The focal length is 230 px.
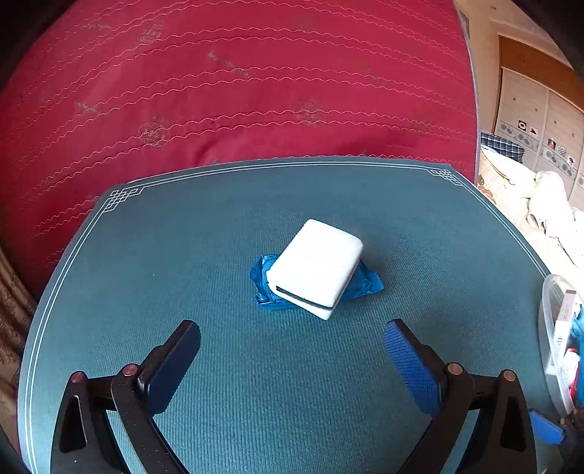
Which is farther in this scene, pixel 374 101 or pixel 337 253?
pixel 374 101

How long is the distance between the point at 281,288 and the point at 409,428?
0.13 meters

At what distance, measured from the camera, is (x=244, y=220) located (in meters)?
0.25

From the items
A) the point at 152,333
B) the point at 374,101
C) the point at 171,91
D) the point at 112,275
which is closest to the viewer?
the point at 152,333

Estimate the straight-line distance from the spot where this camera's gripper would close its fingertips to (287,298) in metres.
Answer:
0.02

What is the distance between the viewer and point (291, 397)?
0.414 ft

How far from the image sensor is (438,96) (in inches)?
15.78

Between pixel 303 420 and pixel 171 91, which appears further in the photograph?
pixel 171 91

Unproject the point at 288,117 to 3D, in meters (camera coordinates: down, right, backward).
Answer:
(-0.277, -0.010, -0.383)

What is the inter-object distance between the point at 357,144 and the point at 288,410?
48.5 cm

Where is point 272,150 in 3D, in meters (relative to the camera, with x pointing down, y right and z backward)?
(-0.212, -0.041, -0.409)

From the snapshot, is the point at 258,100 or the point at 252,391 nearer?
the point at 252,391

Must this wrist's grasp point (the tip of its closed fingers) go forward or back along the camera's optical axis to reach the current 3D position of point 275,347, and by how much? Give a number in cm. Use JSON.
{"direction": "forward", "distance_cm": 2.0}

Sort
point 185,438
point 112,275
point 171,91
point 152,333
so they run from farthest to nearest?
1. point 171,91
2. point 112,275
3. point 152,333
4. point 185,438

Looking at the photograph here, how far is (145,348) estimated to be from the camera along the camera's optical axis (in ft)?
0.46

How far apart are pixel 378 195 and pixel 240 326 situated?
251 millimetres

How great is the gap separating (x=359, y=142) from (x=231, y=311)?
435 millimetres

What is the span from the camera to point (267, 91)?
0.35 metres

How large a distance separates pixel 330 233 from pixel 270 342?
0.290 feet

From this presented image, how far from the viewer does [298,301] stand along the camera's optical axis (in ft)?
0.46

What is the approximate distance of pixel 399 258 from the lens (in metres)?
0.21

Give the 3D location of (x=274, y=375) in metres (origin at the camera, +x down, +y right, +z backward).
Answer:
(0.079, -0.013, -0.137)

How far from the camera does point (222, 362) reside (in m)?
0.14

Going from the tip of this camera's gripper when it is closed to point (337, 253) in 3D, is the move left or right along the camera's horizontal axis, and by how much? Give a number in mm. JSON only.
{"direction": "right", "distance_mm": 29}

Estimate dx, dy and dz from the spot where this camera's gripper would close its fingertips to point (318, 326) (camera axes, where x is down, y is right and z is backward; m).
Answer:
(0.017, 0.019, -0.032)

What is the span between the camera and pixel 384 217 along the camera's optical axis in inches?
10.27

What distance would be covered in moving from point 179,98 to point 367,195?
38.2cm
